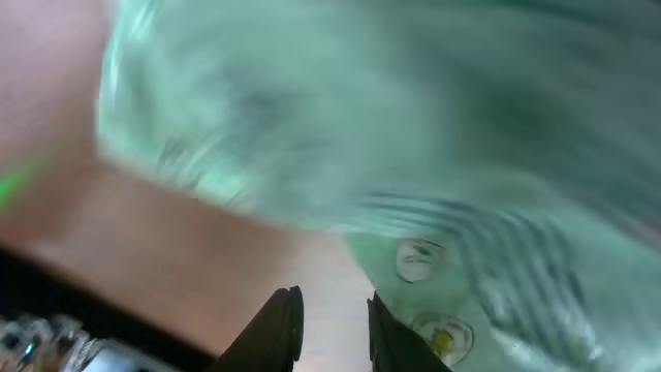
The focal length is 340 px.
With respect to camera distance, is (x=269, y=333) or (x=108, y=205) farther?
(x=108, y=205)

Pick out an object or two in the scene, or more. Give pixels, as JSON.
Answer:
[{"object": "blurred green sheet", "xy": [413, 135]}]

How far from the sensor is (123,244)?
17.2cm

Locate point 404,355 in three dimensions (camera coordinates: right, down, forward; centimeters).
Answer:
(1.4, 3.1, 6.0)

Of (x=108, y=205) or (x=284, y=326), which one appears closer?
(x=284, y=326)

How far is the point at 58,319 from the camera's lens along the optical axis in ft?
0.841

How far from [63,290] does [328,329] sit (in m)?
0.224

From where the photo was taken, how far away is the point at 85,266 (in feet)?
0.685

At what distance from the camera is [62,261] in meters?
0.217

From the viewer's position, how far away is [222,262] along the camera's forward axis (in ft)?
0.503

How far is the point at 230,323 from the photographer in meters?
0.197

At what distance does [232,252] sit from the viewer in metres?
0.145

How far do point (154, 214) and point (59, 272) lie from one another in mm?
151

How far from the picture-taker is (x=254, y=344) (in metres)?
0.064

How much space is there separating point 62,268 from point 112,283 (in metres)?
0.041

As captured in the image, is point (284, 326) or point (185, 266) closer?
point (284, 326)

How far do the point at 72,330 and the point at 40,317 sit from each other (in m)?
0.025

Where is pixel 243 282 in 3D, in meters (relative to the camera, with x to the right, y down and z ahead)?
(-0.040, 0.047, 0.159)
